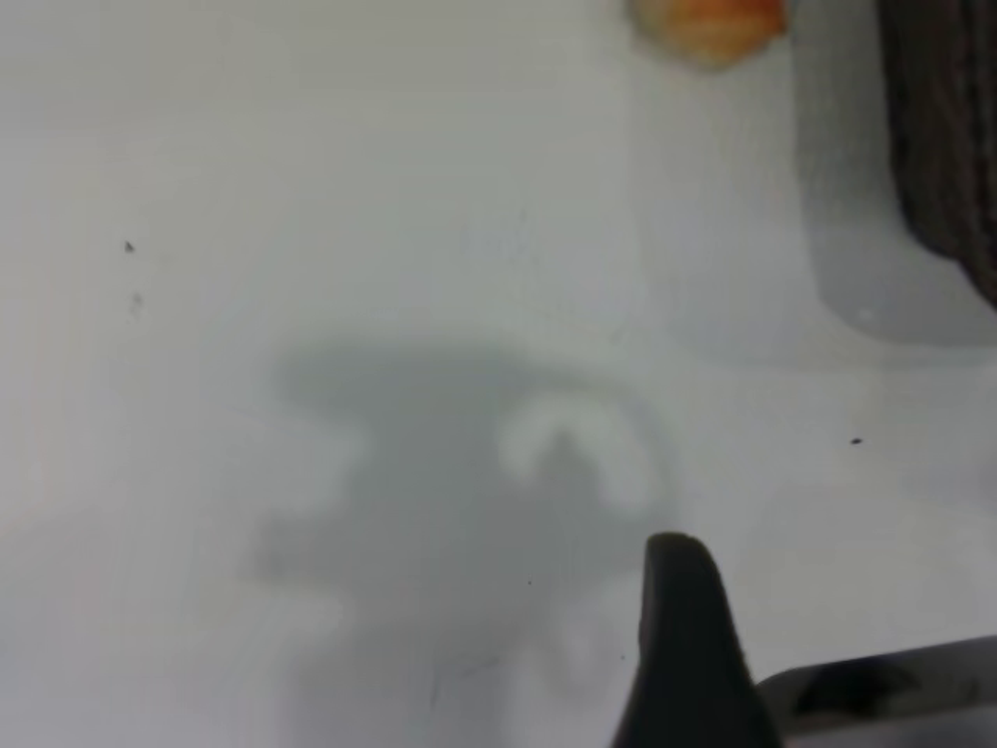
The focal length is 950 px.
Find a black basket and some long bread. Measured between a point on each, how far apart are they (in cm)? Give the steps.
Black basket: at (944, 141), depth ≈ 30.5 cm
Long bread: at (709, 25), depth ≈ 35.6 cm
Offset across the image ≈ 8.5 cm
Depth offset = 35.6 - 30.5 = 5.1 cm
Straight-line distance = √(offset across the image² + depth offset²) = √(8.5² + 5.1²) = 9.9 cm
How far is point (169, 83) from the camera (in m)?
0.375
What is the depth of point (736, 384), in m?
0.387
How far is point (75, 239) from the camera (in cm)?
37.2
